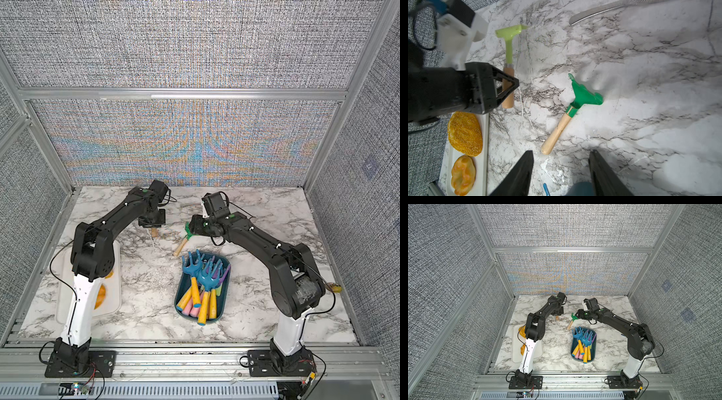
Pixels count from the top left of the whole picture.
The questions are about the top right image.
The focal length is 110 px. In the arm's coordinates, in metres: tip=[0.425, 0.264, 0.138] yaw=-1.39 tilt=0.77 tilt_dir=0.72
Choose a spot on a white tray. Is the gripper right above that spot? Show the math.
White tray: pixel (484, 135)
Going straight down, the gripper lands at: (591, 135)
Error right in the picture ≈ -0.320 m
Error up in the picture ≈ -0.025 m
Picture right, in the arm's axes = (cos(yaw), sin(yaw)) = (cos(-1.39), sin(-1.39)) = (0.180, -0.984)
Picture up, in the arm's axes = (-sin(yaw), cos(yaw)) = (0.984, 0.180)
Move = error right · picture right + error up · picture up = -0.320 · (0.180, -0.984) + (-0.025) · (0.984, 0.180) = (-0.082, 0.310) m
Goal = tip + move = (0.425, 0.264) + (-0.082, 0.310) = (0.343, 0.574) m
Length of the move = √((-0.082)² + 0.310²) = 0.321 m
Lined up (within 0.02 m)? 0.321 ≥ 0.02, so no
